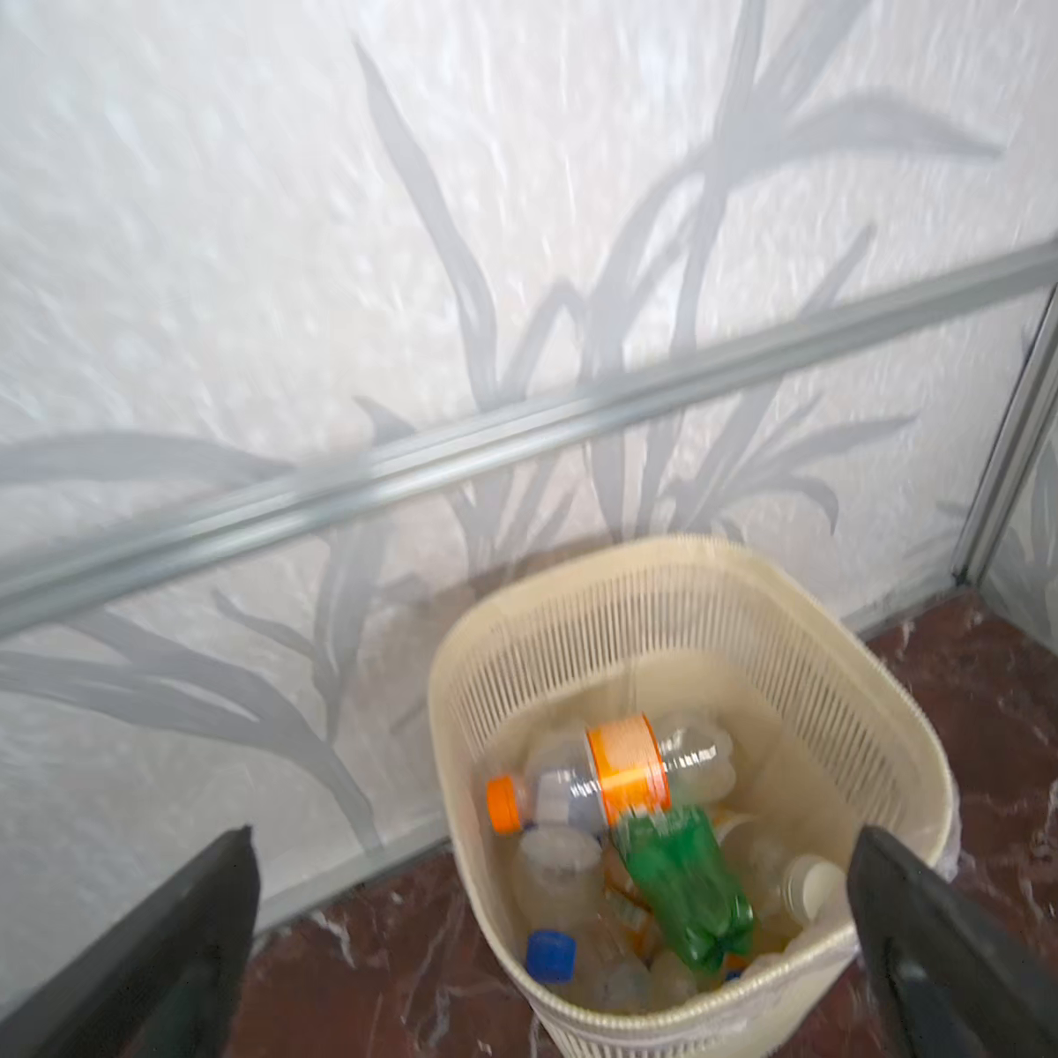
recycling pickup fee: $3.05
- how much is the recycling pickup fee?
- the recycling pickup fee is $3.05.
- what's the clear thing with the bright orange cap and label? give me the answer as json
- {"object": "plastic bottle"}
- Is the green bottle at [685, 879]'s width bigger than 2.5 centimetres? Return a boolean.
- True
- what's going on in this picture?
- a cream-coloured bin holding empty bottles stands on a dark reddish marbled floor beside a pale panel with a grey leaf pattern, with two dark gripper fingers at the bottom edges.
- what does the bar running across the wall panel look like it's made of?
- it looks like it's made of silvery metal, probably aluminium.
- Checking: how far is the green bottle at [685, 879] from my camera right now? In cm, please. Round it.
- 40 centimetres.
